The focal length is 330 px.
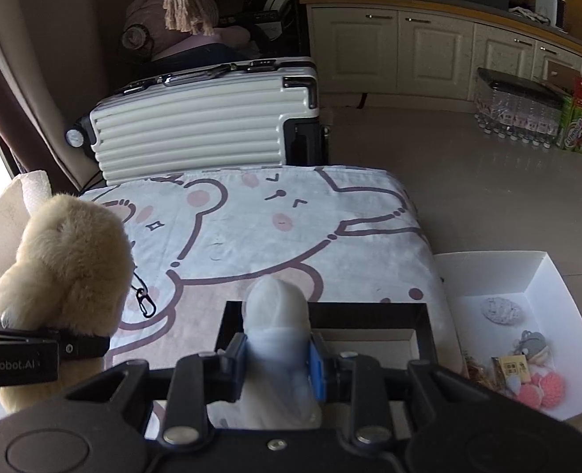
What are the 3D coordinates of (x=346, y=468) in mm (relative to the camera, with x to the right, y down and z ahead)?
(10, 40, 46)

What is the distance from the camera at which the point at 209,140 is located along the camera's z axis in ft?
1.988

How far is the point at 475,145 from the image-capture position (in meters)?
1.082

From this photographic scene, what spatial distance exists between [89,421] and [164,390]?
34 mm

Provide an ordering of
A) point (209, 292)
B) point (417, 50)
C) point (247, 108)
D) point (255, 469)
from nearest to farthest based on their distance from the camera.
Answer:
point (255, 469)
point (209, 292)
point (247, 108)
point (417, 50)

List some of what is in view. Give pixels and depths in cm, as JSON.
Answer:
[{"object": "open black box", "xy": [424, 320], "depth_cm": 29.3}, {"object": "white tray", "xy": [538, 272], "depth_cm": 51.2}, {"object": "bear-print cloth", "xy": [273, 228], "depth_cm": 50.3}, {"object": "white ribbed suitcase", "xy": [203, 130], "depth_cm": 59.3}]

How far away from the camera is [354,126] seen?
1.214 m

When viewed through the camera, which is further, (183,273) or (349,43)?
(349,43)

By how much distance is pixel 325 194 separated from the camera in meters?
0.561

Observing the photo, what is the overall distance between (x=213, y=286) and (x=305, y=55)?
1.172 m

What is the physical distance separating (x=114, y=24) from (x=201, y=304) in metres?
0.880

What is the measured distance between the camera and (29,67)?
1.430 feet

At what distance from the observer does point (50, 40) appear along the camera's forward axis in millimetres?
507

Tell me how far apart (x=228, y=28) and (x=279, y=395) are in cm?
110.2

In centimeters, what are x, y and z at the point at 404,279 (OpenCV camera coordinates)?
(14.8, 5.5, 40.9)

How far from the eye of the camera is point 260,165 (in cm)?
63.5

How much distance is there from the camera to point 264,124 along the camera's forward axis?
22.97 inches

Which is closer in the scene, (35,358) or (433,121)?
(35,358)
